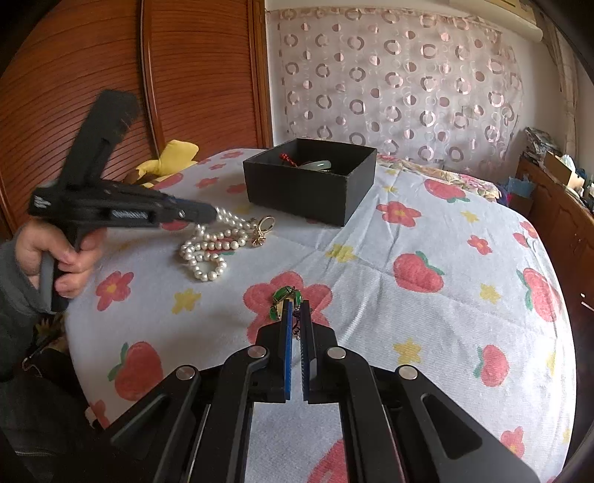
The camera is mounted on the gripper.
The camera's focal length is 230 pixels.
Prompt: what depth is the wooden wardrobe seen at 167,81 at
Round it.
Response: 64 centimetres

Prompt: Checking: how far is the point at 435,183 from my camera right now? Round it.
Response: 32 centimetres

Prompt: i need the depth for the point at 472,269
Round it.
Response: 17 centimetres

